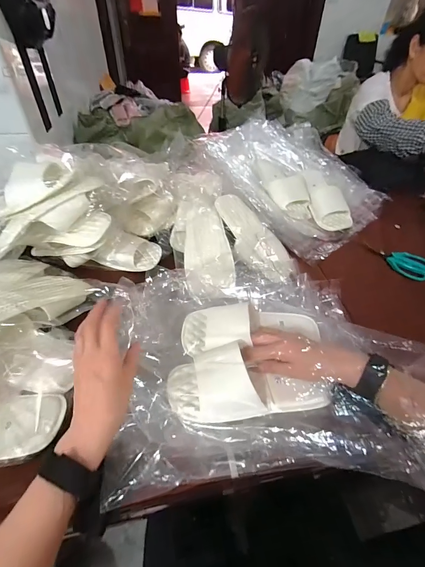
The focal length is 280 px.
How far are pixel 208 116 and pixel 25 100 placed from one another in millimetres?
1467

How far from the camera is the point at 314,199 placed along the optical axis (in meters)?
0.77

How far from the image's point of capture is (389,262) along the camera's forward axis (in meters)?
0.65

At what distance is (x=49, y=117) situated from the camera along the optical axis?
1390mm

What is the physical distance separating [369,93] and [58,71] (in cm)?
197.0

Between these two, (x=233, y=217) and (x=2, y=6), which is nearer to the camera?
(x=233, y=217)

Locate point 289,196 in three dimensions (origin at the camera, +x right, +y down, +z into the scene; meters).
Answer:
(0.204, -0.232, 0.753)

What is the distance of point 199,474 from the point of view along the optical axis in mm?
345

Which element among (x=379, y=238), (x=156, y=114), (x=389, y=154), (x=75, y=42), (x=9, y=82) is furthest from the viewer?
(x=75, y=42)

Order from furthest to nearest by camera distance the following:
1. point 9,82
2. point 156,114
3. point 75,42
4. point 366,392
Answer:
point 75,42 > point 156,114 > point 9,82 > point 366,392

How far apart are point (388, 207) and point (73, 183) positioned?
77.2cm

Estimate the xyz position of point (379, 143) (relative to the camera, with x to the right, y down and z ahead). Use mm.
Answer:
(541, -456, 921)

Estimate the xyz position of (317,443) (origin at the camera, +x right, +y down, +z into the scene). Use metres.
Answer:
(0.116, 0.177, 0.314)

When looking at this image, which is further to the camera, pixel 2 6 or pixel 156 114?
pixel 156 114

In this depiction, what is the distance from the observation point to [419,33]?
3.104 ft

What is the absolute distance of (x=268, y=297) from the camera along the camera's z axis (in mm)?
530

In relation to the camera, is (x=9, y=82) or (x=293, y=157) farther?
(x=9, y=82)

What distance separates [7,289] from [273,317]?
44.8cm

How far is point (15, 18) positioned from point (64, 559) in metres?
1.78

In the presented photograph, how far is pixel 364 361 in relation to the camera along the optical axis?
0.36 meters

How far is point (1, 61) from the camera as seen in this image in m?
1.02

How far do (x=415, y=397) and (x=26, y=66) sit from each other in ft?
5.50

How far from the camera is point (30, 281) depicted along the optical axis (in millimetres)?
506
